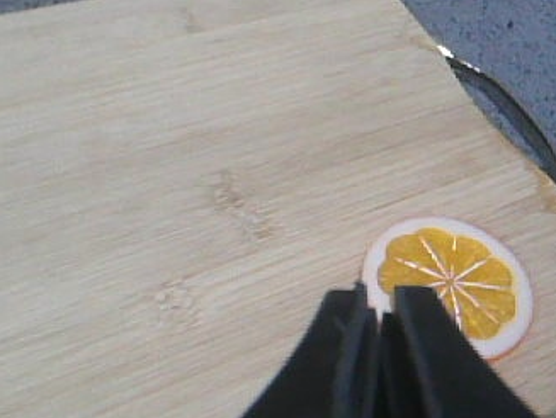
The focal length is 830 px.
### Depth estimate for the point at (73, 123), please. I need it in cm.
Around 32.3 cm.

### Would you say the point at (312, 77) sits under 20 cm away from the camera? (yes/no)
No.

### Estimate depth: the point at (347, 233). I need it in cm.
Around 29.7 cm.

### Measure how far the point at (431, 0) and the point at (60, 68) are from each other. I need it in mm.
Around 181 mm.

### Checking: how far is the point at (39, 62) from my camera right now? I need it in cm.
Around 34.1 cm.

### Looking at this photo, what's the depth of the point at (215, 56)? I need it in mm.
Around 350 mm.

